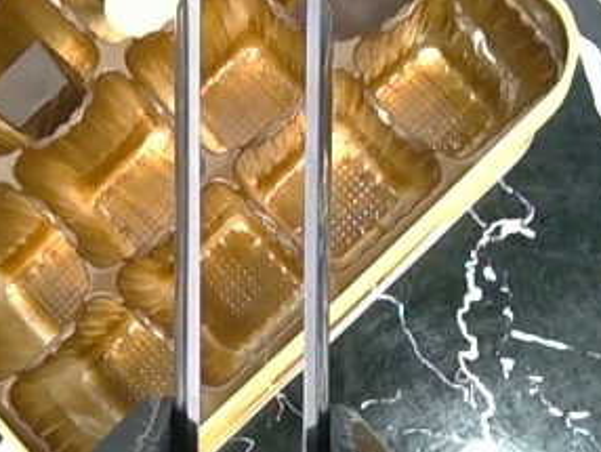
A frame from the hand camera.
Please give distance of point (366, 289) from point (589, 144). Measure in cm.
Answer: Approximately 10.2 cm
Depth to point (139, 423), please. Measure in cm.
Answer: Approximately 13.1 cm
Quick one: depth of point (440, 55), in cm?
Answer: Approximately 26.7 cm
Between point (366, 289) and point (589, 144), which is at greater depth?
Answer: Point (589, 144)
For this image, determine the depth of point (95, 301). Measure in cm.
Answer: Approximately 22.0 cm
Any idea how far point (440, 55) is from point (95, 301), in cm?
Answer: Approximately 13.2 cm
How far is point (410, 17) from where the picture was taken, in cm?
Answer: Approximately 23.5 cm
